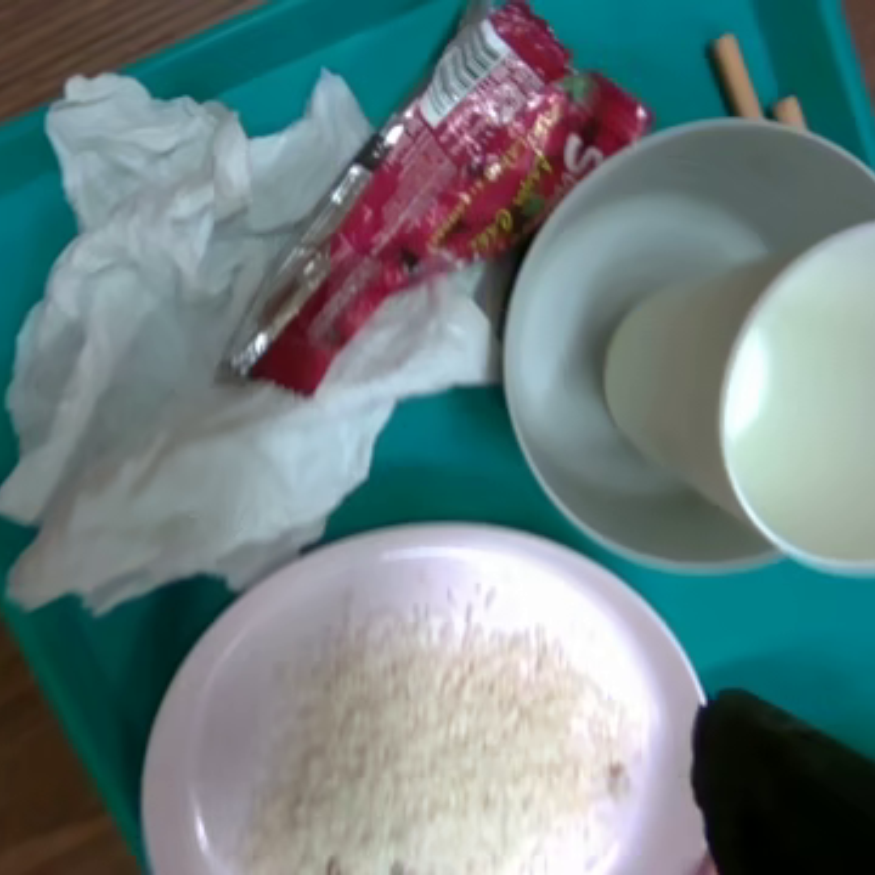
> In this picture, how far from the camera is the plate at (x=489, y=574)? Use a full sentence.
The distance from the camera to the plate at (x=489, y=574) is 25.3 centimeters.
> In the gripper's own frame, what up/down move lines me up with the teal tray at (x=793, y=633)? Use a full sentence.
The gripper's vertical error to the teal tray at (x=793, y=633), expressed in its own frame, is 10.9 centimeters down.
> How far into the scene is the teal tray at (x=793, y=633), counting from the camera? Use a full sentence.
The camera is separated from the teal tray by 27.4 centimeters.
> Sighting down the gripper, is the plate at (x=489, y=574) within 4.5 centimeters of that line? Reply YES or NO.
NO
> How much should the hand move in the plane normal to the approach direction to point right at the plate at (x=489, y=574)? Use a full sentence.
The in-plane displacement from the gripper axis to the plate at (x=489, y=574) amounts to 5.0 centimeters right and 7.7 centimeters down.
